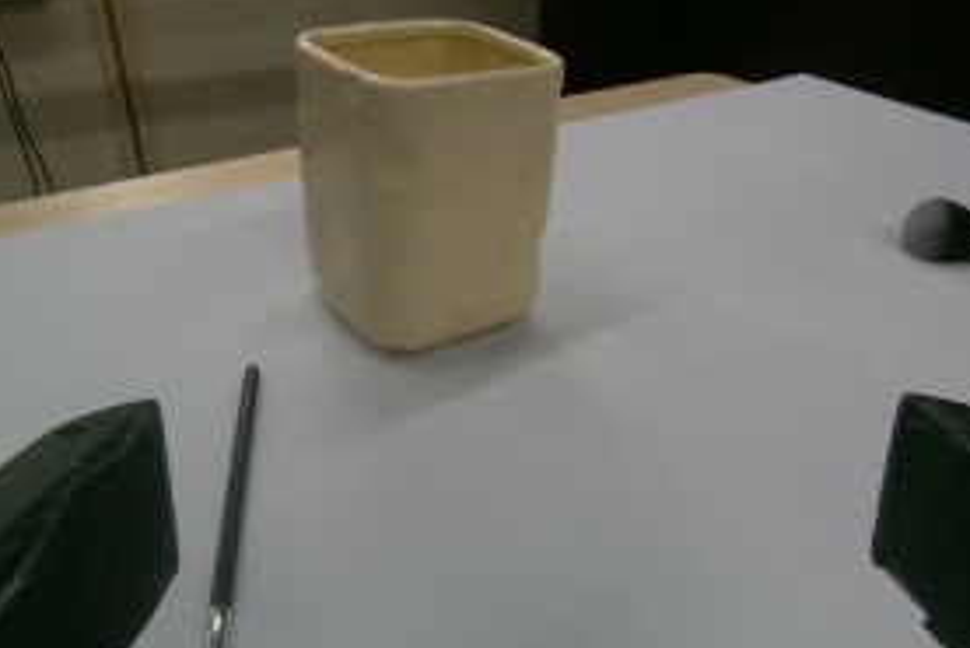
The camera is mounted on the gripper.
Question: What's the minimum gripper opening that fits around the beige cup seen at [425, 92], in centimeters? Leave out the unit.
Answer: 9.3

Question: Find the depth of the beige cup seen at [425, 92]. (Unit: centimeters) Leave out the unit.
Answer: 24.0

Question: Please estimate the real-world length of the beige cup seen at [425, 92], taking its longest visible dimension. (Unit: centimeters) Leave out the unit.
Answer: 13.4

